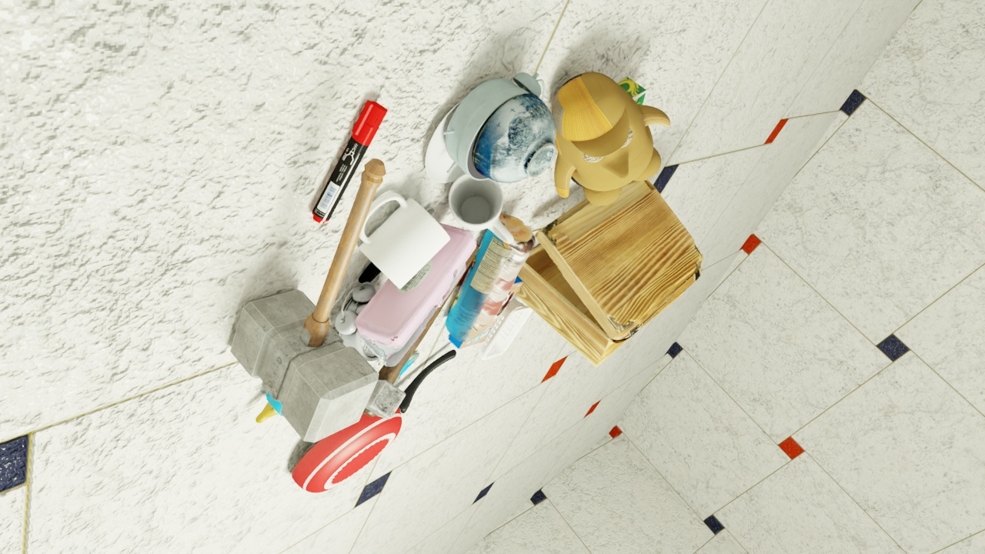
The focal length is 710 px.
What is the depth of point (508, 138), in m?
0.810
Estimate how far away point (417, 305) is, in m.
0.912
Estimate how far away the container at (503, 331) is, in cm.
137.4
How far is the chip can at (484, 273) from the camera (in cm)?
115.7
